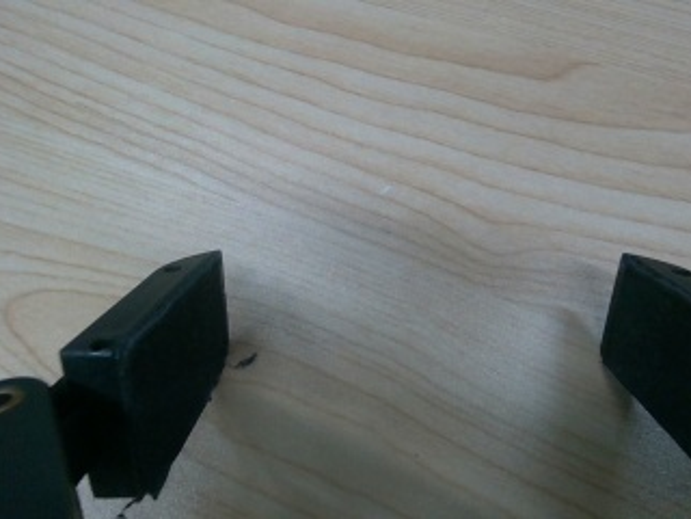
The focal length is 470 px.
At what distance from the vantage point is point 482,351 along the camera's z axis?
0.333ft

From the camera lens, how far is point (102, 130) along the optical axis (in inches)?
5.32

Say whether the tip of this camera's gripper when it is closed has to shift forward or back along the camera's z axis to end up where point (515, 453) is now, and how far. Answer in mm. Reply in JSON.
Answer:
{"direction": "back", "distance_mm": 20}

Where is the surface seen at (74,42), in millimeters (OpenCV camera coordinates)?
(-86, -69, 153)

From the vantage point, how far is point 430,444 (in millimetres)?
94

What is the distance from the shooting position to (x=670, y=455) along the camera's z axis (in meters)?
0.090

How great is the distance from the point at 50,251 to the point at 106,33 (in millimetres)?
80

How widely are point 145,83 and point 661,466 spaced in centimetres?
16.3

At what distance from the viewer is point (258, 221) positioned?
0.119 m

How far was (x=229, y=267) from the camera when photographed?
0.114 meters

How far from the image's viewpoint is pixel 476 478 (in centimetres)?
9.0

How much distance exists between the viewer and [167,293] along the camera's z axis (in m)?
0.076

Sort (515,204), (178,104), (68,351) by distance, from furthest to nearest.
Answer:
(178,104)
(515,204)
(68,351)

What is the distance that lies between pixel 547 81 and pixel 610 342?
8.0 centimetres

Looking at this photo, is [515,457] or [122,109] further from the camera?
[122,109]

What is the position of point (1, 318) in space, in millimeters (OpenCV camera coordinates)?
(-79, 14, 111)

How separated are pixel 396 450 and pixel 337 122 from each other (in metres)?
0.087

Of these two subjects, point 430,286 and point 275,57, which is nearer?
point 430,286

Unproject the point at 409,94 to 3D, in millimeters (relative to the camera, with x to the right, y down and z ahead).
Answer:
(19, -48, 136)

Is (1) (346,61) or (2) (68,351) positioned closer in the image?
(2) (68,351)

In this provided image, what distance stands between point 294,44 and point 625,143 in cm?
10.2

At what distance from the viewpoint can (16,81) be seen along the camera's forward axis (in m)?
0.146

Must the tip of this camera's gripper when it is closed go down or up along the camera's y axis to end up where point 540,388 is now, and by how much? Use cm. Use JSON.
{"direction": "down", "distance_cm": 2.1}

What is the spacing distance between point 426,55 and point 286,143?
0.053 metres

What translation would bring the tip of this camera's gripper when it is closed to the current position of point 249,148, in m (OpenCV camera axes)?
(-0.040, -0.037, 0.018)

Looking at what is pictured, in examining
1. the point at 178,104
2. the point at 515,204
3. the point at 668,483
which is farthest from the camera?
the point at 178,104

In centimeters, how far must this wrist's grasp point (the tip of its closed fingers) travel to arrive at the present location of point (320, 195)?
3.2
